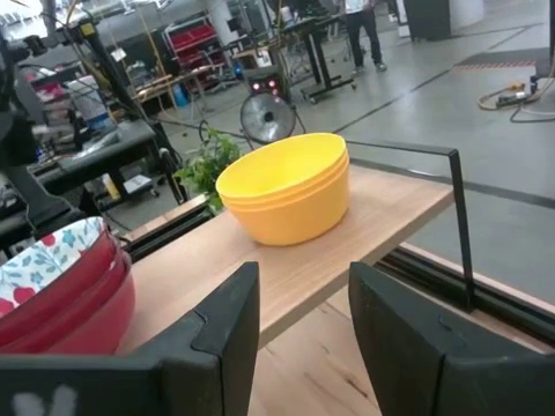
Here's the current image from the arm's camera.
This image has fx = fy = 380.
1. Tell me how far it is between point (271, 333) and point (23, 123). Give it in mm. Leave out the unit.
350
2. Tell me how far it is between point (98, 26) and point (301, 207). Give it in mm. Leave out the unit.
1518
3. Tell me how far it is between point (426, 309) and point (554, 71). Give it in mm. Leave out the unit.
3412
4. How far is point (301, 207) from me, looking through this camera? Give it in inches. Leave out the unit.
11.6
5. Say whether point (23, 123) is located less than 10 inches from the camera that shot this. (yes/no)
no
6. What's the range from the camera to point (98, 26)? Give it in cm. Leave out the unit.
143.2
